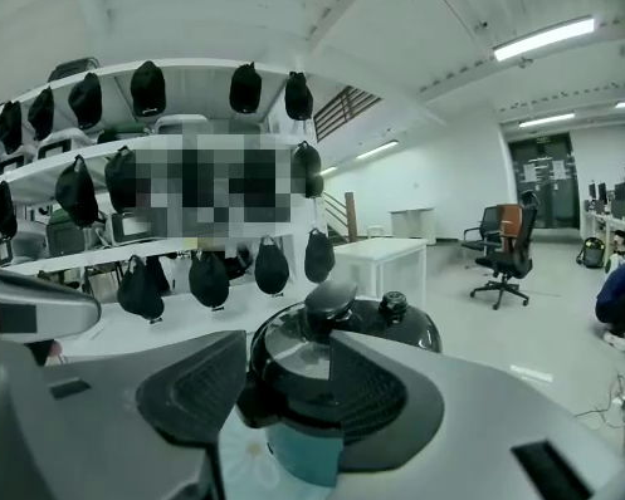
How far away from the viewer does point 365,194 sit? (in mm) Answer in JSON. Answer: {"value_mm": 5056}
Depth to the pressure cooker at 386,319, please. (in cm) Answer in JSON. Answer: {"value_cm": 24.1}
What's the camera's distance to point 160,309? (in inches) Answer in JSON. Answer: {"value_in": 22.6}
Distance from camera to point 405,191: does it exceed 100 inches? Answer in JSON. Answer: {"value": true}
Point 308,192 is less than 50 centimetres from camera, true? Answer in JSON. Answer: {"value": false}
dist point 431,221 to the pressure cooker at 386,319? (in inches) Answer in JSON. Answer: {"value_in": 164.8}
